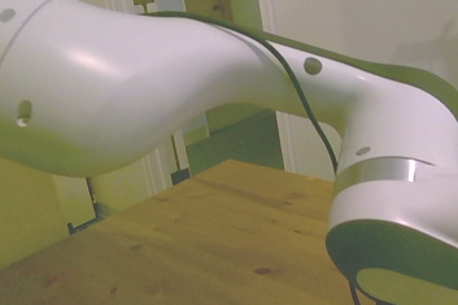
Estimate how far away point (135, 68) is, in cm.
29.6
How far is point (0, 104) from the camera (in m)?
0.272
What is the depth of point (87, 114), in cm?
28.1
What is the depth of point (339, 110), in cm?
40.7
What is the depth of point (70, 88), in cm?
27.7
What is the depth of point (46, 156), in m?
0.289
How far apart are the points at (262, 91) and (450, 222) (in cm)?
16.8
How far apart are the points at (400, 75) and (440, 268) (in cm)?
14.9
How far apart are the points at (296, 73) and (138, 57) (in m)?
0.122
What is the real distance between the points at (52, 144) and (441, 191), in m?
0.228
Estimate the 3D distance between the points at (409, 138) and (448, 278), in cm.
9.3
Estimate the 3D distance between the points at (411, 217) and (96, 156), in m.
0.191
